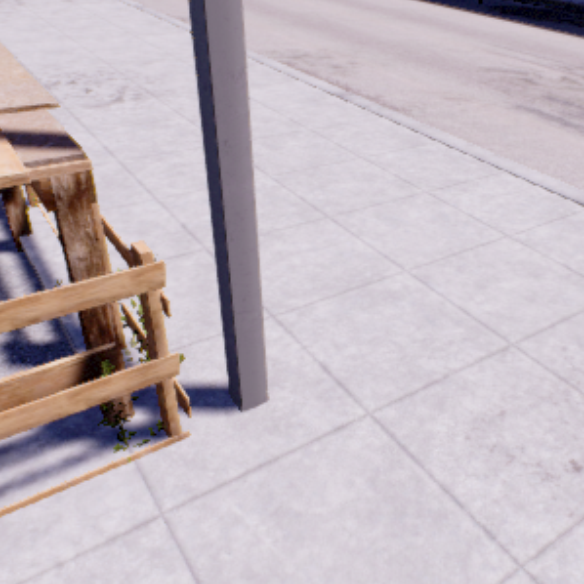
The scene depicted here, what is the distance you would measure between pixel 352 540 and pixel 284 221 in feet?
11.8

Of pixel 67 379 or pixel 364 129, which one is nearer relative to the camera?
pixel 67 379

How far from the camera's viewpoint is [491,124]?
9647 mm

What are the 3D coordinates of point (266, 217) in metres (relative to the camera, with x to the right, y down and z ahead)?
(-0.20, -0.73, 6.21)

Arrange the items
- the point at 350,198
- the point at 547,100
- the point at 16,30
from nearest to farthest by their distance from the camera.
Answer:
the point at 350,198 < the point at 547,100 < the point at 16,30

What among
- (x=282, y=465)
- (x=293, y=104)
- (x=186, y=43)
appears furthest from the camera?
(x=186, y=43)

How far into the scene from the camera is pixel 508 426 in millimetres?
3634

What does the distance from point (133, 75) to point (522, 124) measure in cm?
660

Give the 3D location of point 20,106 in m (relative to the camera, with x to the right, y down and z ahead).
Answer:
(-1.38, -0.98, 3.56)

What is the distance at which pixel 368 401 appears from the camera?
12.8ft

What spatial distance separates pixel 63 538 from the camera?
129 inches

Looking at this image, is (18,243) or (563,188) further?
(563,188)

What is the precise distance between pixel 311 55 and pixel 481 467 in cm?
1234

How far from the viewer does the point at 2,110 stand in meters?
3.53

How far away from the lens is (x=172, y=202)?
6.57m

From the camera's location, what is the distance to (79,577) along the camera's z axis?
3.08 meters

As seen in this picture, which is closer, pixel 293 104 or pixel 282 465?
pixel 282 465

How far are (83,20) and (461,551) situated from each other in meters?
15.9

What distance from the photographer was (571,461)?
3368 mm

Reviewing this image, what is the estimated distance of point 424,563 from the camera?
2948 mm

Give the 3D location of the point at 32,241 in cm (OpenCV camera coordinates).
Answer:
(-217, -46, 592)

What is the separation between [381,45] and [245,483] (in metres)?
13.9

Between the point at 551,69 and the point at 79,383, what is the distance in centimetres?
1307
